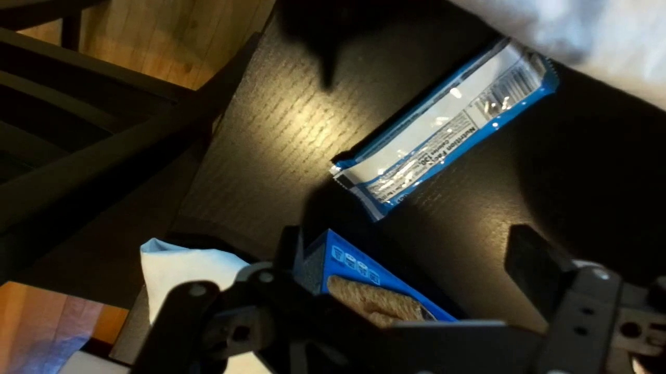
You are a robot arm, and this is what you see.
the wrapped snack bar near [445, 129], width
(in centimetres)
It's about 4.2 cm across.
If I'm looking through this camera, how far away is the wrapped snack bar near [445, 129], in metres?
Maybe 0.234 m.
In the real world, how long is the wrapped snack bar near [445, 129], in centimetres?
About 13.8 cm.
